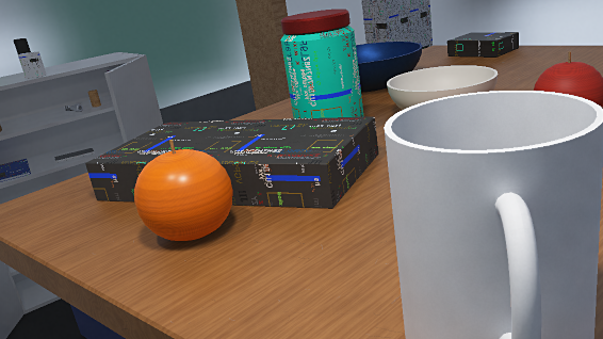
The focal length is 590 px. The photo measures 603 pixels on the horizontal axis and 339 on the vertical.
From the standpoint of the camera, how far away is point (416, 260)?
0.821 ft

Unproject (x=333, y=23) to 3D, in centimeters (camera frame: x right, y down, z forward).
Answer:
(3.2, -14.0, 57.6)

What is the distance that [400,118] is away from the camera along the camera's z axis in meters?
0.275

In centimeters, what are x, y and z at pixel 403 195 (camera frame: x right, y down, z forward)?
(4.3, 1.1, 24.5)

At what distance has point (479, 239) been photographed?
224 millimetres

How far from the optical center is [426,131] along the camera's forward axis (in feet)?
0.955

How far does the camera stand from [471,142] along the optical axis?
29.9 cm

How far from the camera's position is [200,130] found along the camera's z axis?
598mm

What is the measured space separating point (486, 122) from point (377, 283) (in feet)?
0.383

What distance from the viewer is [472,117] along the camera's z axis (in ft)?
0.965

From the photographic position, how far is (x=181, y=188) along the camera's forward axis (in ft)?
1.351

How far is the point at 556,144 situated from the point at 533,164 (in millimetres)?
11

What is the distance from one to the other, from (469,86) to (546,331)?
0.396 m

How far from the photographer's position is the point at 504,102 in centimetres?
28.7

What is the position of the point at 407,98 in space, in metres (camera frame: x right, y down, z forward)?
(0.112, -0.074, 0.619)
